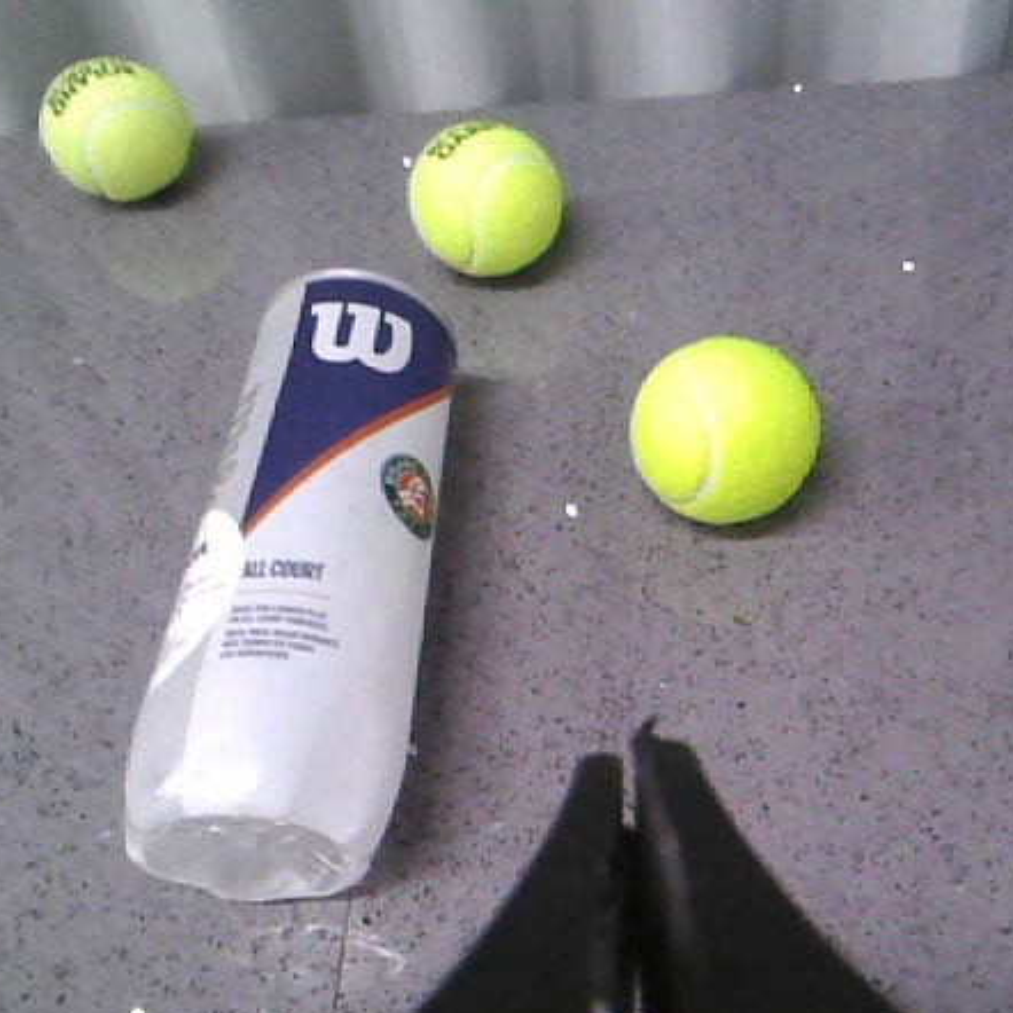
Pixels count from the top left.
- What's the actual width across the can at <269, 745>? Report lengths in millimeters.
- I'd estimate 71 millimeters.
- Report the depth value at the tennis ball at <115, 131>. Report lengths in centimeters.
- Roughly 53.3 centimeters.
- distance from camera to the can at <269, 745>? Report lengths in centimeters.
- Close to 29.1 centimeters.
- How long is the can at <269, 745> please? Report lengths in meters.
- About 0.212 meters.
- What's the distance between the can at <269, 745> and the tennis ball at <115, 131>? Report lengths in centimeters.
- I get 37.1 centimeters.
